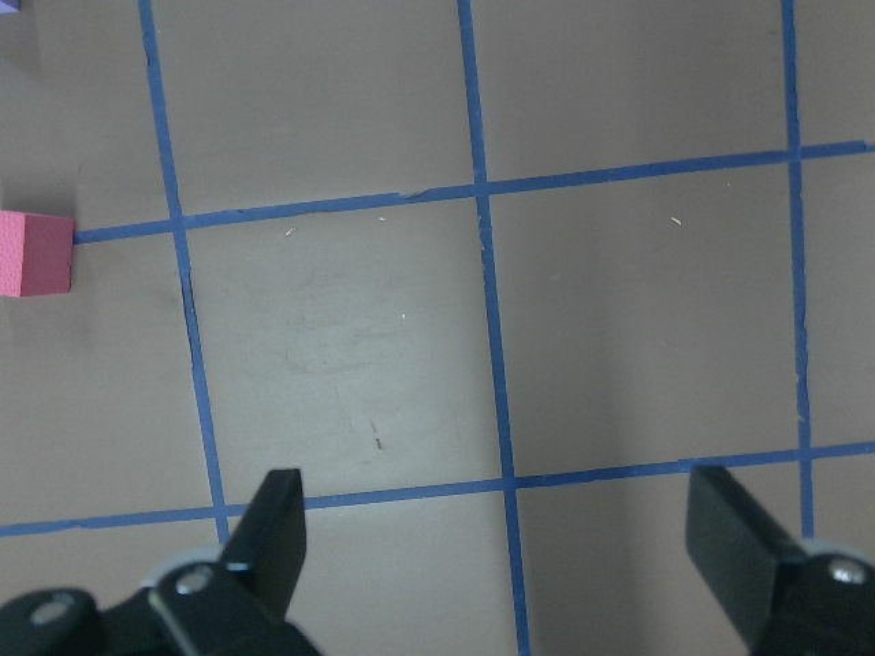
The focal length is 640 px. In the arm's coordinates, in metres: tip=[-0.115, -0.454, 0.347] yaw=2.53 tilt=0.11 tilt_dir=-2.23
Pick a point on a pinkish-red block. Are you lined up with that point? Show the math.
Pinkish-red block: at (34, 239)
Spot straight below the gripper: (471, 331)
Offset right in the picture ≈ -0.315 m
Offset up in the picture ≈ 0.076 m
Picture right, in the arm's axes = (cos(yaw), sin(yaw)) = (cos(2.53), sin(2.53)) = (-0.819, 0.574)
Picture up, in the arm's axes = (-sin(yaw), cos(yaw)) = (-0.574, -0.819)
Move = offset right * picture right + offset up * picture up = -0.315 * (-0.819, 0.574) + 0.076 * (-0.574, -0.819) = (0.214, -0.243) m
New position = tip + move = (-0.115, -0.454) + (0.214, -0.243) = (0.099, -0.697) m
Distance to move = sqrt(0.214^2 + (-0.243)^2) = 0.324 m
Lined up (within 0.02 m)? 0.324 >= 0.02, so no
